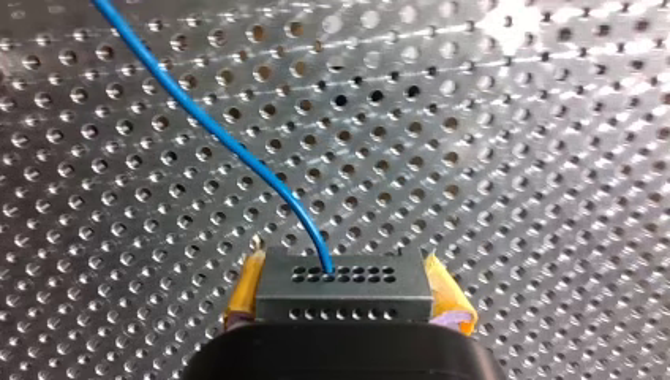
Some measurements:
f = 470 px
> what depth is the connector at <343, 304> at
It's about 11 cm away.
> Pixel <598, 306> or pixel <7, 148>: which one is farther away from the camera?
Farther: pixel <598, 306>
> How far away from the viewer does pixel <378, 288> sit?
Close to 11 cm.
